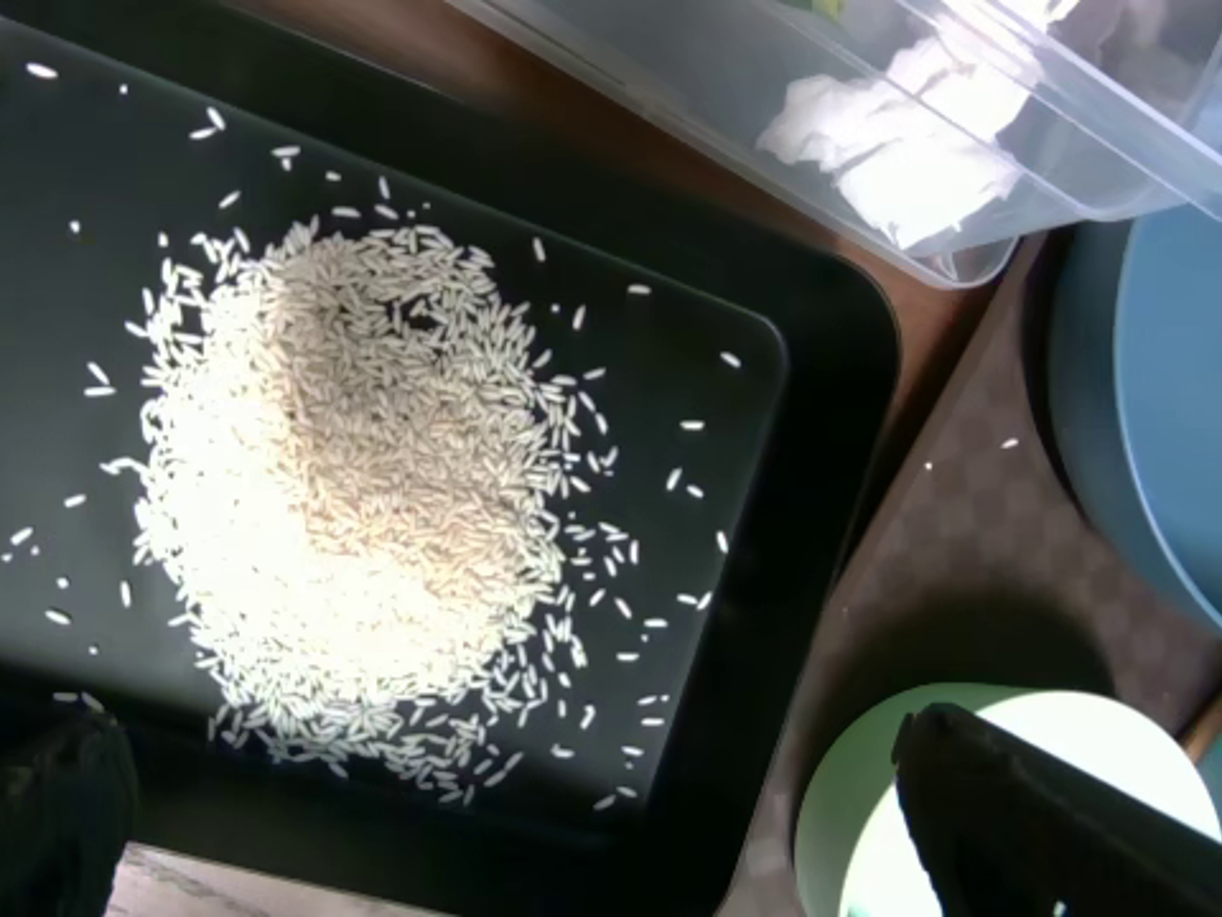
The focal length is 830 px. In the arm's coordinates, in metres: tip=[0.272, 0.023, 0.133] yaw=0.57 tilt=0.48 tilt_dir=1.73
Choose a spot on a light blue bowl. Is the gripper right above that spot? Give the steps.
Light blue bowl: at (1185, 309)
Spot straight below the gripper: (406, 571)
Error right in the image ≈ 0.258 m
Error up in the image ≈ 0.083 m
Image right, in the arm's axes = (cos(yaw), sin(yaw)) = (cos(0.57), sin(0.57)) = (0.842, 0.540)
Image up, in the arm's axes = (-sin(yaw), cos(yaw)) = (-0.540, 0.842)
Move = error right * image right + error up * image up = 0.258 * (0.842, 0.540) + 0.083 * (-0.540, 0.842) = (0.172, 0.209) m
Target = tip + move = (0.272, 0.023) + (0.172, 0.209) = (0.444, 0.232) m
Length of the move = sqrt(0.172^2 + 0.209^2) = 0.271 m
Lined up (within 0.02 m)? 0.271 >= 0.02, so no
